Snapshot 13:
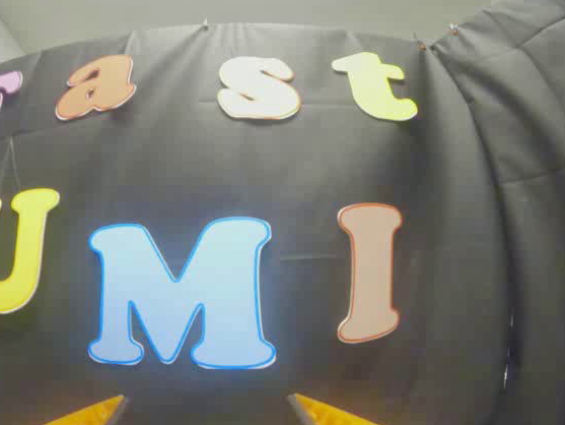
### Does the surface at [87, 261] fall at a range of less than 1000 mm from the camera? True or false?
true

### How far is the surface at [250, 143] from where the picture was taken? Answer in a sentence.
The surface at [250, 143] sits 685 mm from the camera.

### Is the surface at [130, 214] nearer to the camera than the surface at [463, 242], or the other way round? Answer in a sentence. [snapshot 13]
Checking the surface at [463, 242] against the surface at [130, 214], the one with less depth is the surface at [130, 214].

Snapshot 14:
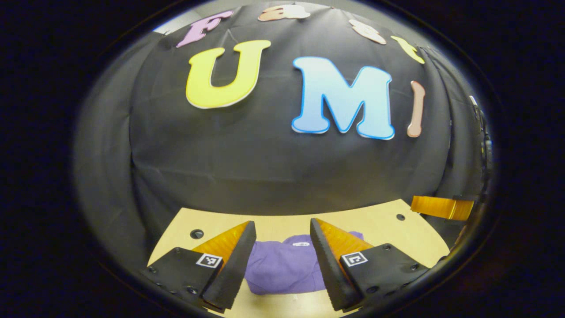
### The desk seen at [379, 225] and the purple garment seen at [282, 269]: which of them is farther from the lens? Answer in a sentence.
When the desk seen at [379, 225] and the purple garment seen at [282, 269] are compared by camera distance, the farther is the desk.

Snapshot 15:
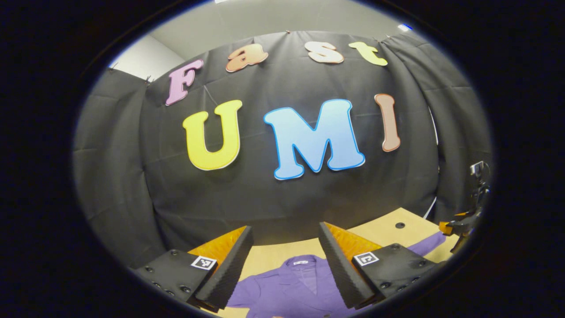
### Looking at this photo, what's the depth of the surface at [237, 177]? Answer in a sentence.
The surface at [237, 177] appears at a camera distance of 641 mm.

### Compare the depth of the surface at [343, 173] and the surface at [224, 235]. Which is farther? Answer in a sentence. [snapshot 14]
Looking at the surface at [343, 173] and the surface at [224, 235], the one further back is the surface at [343, 173].

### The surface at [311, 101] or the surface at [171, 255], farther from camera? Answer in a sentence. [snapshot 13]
Of the surface at [311, 101] and the surface at [171, 255], the one sitting further away is the surface at [311, 101].

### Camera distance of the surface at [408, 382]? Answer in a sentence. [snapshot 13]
The surface at [408, 382] appears at a camera distance of 617 mm.

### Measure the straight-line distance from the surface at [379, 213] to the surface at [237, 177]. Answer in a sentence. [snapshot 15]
The surface at [379, 213] and the surface at [237, 177] are 823 mm apart.

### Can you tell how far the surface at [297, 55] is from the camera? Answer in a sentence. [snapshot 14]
The surface at [297, 55] appears at a camera distance of 394 mm.

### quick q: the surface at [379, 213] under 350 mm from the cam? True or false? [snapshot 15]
false

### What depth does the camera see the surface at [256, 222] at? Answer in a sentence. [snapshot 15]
The surface at [256, 222] lies at roughly 636 mm from the camera.

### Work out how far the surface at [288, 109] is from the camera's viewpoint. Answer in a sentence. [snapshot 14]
Measured from the camera, the surface at [288, 109] is 463 mm away.

